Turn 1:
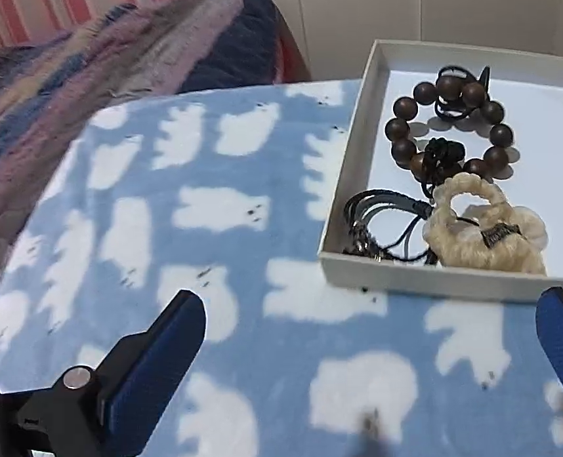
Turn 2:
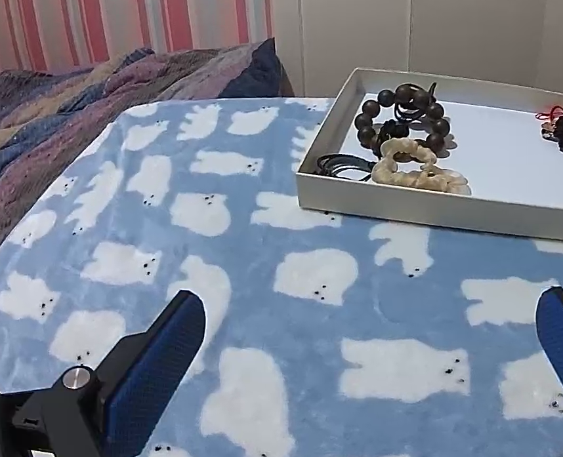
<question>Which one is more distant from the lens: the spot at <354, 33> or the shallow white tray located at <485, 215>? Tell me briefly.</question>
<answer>Probably the spot at <354, 33>.</answer>
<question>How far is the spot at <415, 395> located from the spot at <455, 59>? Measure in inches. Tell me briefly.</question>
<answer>Around 43.3 inches.</answer>
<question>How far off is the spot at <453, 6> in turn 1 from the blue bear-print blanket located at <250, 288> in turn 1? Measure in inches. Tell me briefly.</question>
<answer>Straight line: 38.4 inches.</answer>
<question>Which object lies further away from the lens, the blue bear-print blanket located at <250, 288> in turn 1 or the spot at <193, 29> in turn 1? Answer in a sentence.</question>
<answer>The spot at <193, 29> in turn 1 sits farther back.</answer>
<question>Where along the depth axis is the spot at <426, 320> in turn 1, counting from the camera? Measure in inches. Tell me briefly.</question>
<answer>About 8.9 inches.</answer>
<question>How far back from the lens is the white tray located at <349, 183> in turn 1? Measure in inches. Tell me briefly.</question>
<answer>Close to 10.9 inches.</answer>
